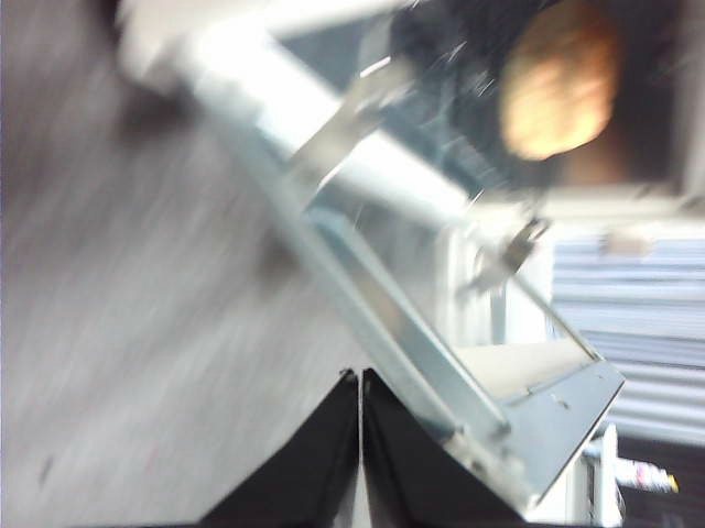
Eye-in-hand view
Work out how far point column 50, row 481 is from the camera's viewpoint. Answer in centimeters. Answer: 17.0 cm.
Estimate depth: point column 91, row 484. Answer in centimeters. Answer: 18.2 cm.
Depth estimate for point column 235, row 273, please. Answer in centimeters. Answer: 24.0 cm.
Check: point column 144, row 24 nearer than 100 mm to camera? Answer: No.
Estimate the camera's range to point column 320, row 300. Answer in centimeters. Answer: 30.1 cm.
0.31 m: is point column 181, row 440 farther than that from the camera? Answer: No.
